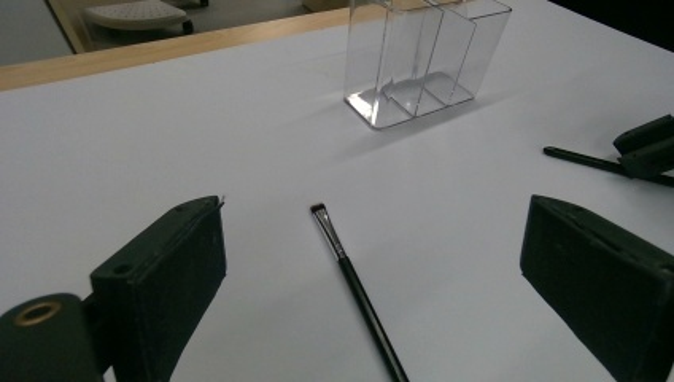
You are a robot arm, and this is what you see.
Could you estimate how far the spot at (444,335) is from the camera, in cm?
18.7 cm
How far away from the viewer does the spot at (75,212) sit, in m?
0.224 m
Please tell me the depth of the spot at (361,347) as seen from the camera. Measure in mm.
180 mm
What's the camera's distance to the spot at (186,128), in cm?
29.0 cm
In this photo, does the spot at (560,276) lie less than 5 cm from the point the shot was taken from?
no
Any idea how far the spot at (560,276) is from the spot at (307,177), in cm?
19.7 cm
